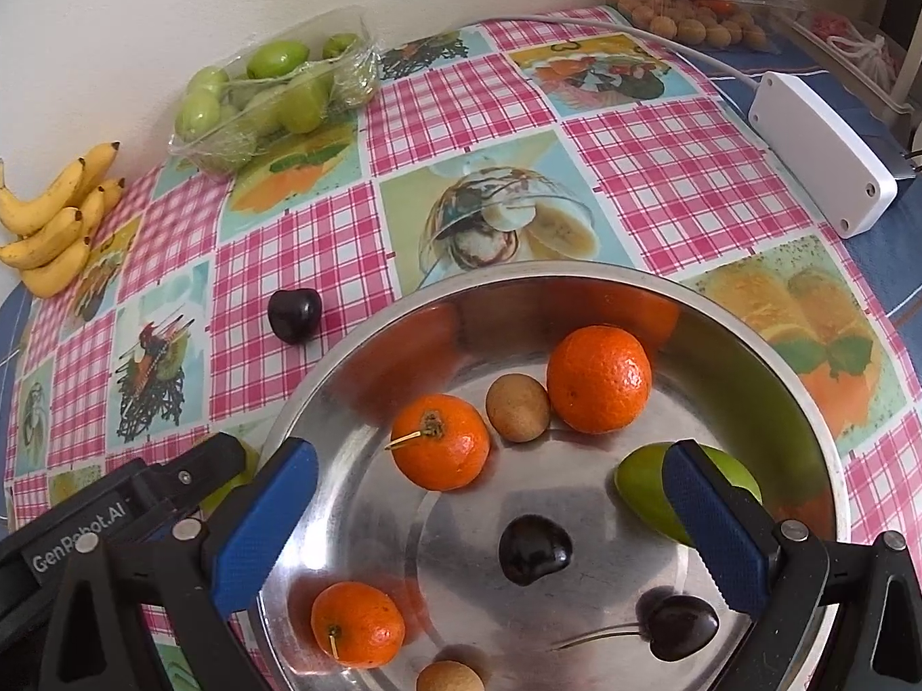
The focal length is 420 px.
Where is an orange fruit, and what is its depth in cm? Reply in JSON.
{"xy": [597, 371], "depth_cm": 13.8}
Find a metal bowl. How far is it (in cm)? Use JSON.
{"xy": [721, 390], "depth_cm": 14.8}
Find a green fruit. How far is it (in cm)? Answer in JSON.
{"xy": [277, 57], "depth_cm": 25.3}
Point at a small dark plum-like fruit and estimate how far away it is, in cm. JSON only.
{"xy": [292, 310], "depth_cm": 18.6}
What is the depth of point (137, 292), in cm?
24.4
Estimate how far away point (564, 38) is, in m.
0.30
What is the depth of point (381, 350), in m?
0.16
